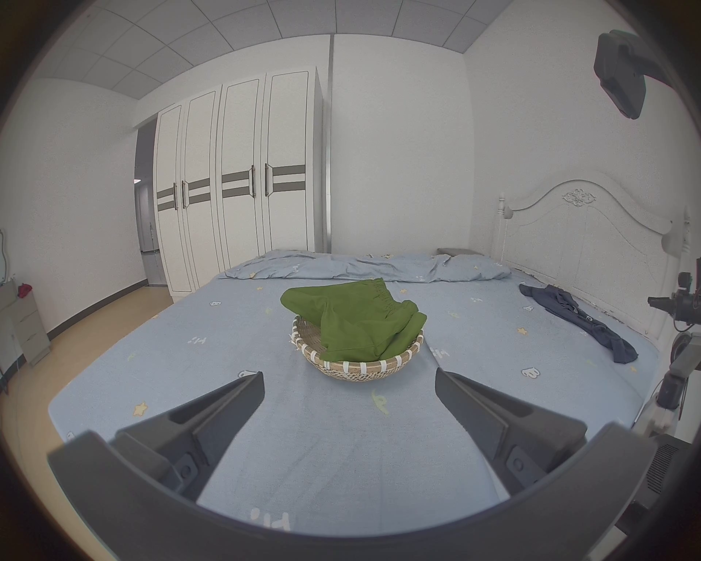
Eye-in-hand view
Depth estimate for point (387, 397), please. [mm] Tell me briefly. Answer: Along the camera's viewing axis, point (387, 397) is 292 mm out.
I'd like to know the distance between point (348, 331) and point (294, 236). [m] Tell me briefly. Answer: The straight-line distance between point (348, 331) and point (294, 236) is 1.213 m.
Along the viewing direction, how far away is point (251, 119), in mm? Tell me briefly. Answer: The camera sees point (251, 119) at a depth of 1059 mm.
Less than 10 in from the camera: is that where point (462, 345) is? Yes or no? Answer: No.
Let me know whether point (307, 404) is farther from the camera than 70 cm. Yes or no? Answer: No.
